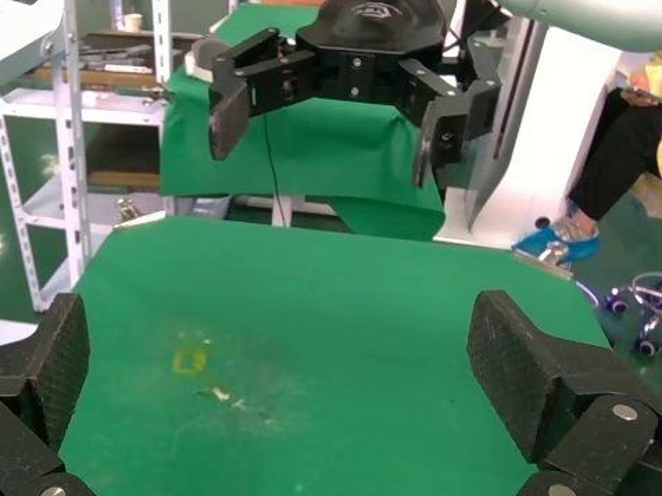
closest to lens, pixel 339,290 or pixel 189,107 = pixel 339,290
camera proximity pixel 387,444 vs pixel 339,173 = pixel 387,444
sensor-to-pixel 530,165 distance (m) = 1.9
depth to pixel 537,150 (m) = 1.9
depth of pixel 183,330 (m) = 0.6
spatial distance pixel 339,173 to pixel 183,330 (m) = 0.8
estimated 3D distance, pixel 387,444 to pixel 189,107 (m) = 1.0
